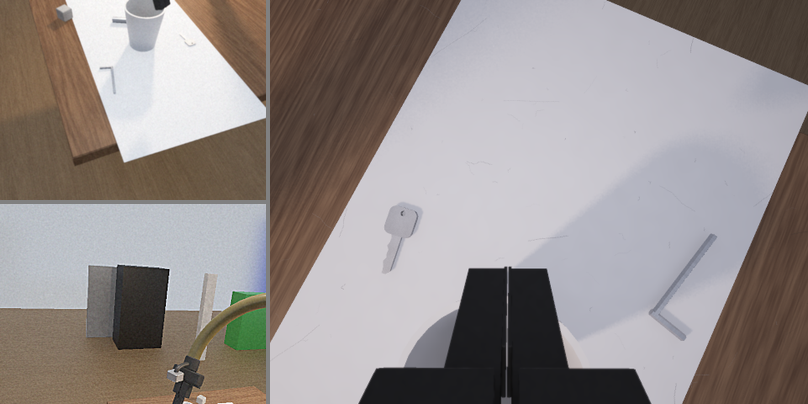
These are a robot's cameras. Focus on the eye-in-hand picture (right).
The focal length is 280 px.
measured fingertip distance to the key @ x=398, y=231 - 14 cm
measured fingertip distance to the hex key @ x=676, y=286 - 16 cm
